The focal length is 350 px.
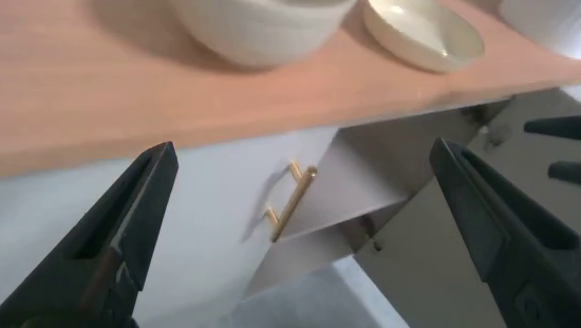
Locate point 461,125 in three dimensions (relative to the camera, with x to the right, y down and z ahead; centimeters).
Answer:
(33.4, -7.5, 68.2)

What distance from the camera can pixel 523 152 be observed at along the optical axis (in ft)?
2.00

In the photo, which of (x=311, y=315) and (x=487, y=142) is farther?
(x=311, y=315)

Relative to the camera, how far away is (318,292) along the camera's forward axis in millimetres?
995

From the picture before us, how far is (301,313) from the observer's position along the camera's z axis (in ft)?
3.09

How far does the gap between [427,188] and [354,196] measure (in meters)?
0.17

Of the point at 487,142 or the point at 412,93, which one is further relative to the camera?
the point at 487,142

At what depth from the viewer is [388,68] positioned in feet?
1.21

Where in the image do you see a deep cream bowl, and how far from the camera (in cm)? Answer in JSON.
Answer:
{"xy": [260, 10], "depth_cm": 22.8}

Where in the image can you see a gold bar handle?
(295, 201)

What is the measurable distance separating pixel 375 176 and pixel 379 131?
0.413 ft

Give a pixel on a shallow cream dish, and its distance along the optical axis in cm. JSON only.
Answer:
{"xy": [424, 25], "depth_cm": 46.9}

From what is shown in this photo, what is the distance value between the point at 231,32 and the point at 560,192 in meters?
0.61

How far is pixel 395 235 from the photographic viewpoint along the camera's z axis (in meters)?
0.88

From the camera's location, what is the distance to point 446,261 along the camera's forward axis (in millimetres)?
788

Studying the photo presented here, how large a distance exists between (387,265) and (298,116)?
0.76m

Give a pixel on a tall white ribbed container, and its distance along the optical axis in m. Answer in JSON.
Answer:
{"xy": [566, 10], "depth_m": 0.499}

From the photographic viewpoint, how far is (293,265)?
0.93 m

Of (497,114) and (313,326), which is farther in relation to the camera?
(313,326)

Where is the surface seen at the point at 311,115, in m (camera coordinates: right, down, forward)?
(0.017, -0.040, 0.292)

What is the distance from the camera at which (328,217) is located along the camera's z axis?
0.67 m
